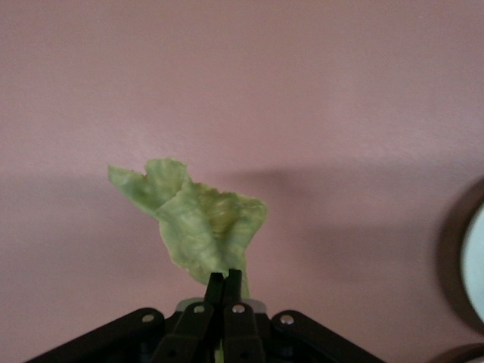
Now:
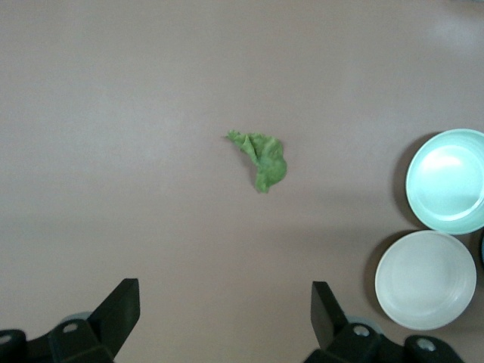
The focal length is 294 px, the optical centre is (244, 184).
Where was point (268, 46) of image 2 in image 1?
[190, 40]
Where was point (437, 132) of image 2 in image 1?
out of view
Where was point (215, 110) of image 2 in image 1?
[113, 158]
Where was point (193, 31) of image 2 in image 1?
[63, 28]
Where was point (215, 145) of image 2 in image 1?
[117, 216]
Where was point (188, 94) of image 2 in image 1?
[66, 134]
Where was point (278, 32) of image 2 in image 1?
[207, 13]
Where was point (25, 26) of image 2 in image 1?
out of view
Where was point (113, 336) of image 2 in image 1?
on the gripper
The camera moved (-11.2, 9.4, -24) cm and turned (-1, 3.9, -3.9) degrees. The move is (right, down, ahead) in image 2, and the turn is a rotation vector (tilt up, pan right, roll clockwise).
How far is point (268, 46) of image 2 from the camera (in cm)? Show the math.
Same point in image 1: (190, 40)
Lens distortion: small
With the camera's turn undone = (190, 40) rotated by (1, -3.9, 3.9) degrees = (179, 27)
Parallax in x = 179 - 268 = -89 px
Pixels from centre = 179 - 244 = -65 px
Depth = (focal length × move right - pixels from centre × move ahead) / parallax = (294 × (-11.2) - (-65) × (-24)) / (-89) = (-3292.8 - 1560) / (-89) = -4852.8 / (-89) = 54.5 cm
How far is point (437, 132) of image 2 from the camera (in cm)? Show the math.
Same point in image 1: out of view, so can't triangulate
Depth by eye ≈ 56.3 cm
